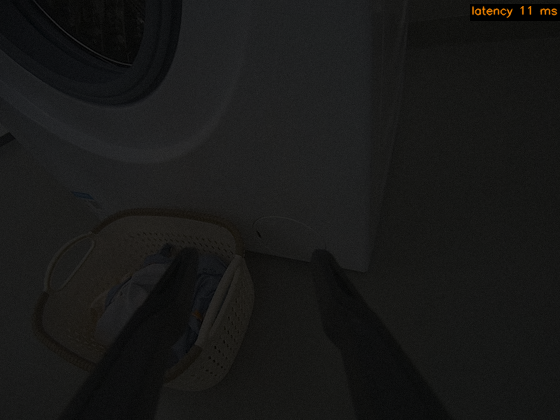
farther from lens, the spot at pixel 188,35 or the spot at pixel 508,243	spot at pixel 508,243
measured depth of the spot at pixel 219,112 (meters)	0.274
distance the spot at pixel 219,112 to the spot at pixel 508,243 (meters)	0.413
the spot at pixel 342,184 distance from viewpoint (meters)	0.291
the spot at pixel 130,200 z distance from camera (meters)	0.478
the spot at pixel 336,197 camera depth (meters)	0.308
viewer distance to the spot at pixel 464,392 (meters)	0.320
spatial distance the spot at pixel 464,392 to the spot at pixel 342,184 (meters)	0.253
